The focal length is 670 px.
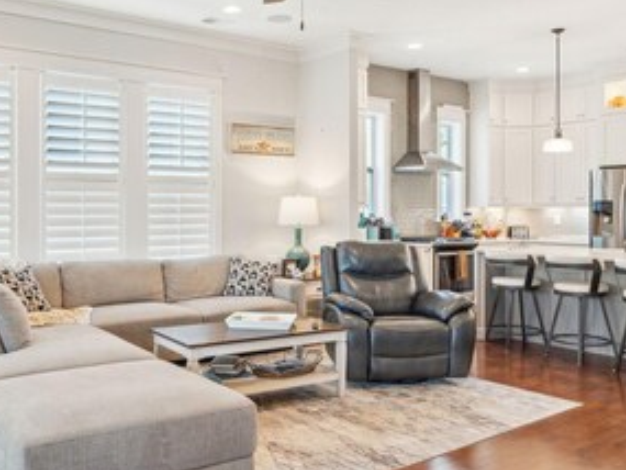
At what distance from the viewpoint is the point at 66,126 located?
19.0 ft

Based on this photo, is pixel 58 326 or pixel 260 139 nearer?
pixel 58 326

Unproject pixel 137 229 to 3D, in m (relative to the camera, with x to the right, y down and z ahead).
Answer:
(-1.68, -0.06, 6.25)

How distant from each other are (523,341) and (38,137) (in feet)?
15.7

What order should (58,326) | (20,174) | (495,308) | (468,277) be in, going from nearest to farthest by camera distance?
(58,326) → (20,174) → (495,308) → (468,277)

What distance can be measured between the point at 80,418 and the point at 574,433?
2889mm

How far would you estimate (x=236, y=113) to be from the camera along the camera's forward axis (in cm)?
700

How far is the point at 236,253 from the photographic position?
23.0 feet

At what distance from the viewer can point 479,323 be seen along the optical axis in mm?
6923

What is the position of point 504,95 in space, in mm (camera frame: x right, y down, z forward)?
(2553, -1907, 9382)

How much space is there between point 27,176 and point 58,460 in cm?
362

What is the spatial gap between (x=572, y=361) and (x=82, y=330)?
4118 millimetres

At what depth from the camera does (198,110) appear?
21.9 feet

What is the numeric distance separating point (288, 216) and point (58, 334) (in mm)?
3104

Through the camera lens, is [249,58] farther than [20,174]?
Yes

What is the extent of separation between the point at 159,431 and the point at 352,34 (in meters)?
5.07

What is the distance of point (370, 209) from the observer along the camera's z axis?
8.30 m

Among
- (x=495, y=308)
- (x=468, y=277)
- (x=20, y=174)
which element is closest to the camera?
(x=20, y=174)

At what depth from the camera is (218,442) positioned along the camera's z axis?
2.95m

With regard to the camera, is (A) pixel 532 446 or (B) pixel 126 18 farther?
(B) pixel 126 18

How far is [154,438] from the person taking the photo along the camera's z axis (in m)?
2.76

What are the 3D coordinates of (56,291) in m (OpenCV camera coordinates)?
(-2.13, 0.46, 5.40)

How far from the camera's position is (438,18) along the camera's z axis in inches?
251
